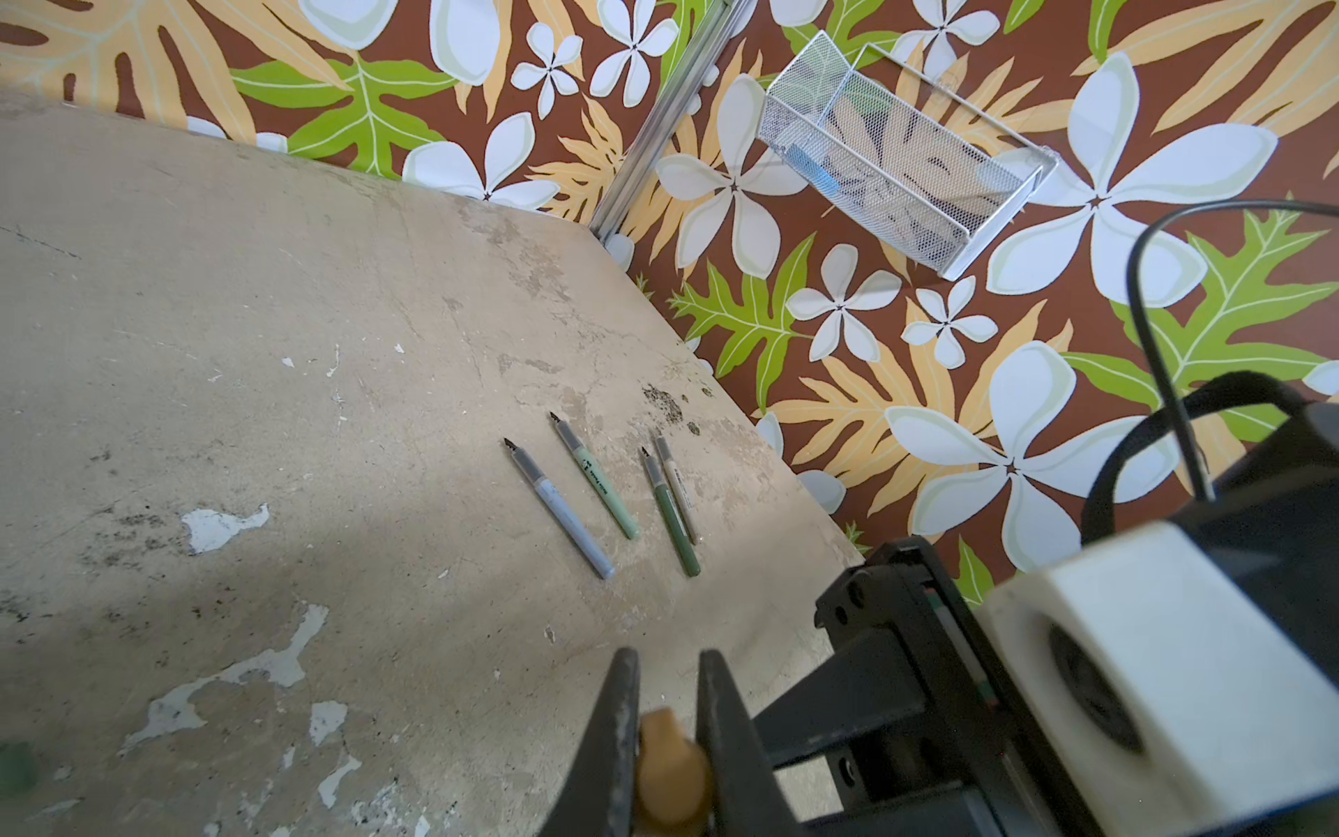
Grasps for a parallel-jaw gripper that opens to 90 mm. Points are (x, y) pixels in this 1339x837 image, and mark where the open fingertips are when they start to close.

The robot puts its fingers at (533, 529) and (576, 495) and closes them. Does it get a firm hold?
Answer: Yes

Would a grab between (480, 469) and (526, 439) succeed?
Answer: No

